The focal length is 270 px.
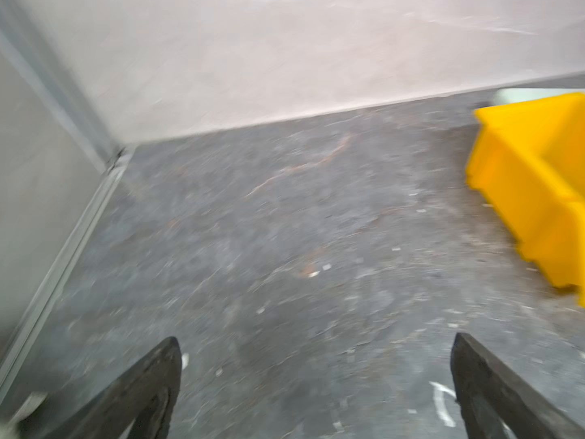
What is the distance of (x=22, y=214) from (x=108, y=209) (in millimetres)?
83

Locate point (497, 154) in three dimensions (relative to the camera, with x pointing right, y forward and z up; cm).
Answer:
(21.0, 25.6, 6.3)

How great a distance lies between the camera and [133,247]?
33.9 centimetres

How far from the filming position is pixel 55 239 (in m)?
0.393

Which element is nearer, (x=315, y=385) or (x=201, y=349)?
(x=315, y=385)

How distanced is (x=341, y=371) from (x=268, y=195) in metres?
0.208

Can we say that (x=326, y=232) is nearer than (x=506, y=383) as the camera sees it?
No

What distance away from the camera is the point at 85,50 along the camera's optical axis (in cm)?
39.6

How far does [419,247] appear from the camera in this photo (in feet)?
0.895

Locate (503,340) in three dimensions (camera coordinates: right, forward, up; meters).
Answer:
(0.170, 0.209, -0.091)

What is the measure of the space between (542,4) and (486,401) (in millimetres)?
587

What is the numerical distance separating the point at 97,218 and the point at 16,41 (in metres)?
0.224

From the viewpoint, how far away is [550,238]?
8.32 inches

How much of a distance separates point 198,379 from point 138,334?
76mm

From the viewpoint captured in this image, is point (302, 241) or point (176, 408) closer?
point (176, 408)

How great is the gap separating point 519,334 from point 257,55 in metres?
0.443

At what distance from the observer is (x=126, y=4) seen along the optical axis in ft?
1.187

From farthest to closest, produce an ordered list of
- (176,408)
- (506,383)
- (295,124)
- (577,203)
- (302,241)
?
(295,124), (302,241), (176,408), (577,203), (506,383)

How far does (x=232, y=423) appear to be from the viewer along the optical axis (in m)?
0.215

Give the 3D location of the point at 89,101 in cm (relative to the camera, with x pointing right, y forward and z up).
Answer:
(-31.1, 44.3, 17.2)

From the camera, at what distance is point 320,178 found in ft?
1.184

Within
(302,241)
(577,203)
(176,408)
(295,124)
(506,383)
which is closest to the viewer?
(506,383)

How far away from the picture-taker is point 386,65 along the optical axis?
1.377 ft
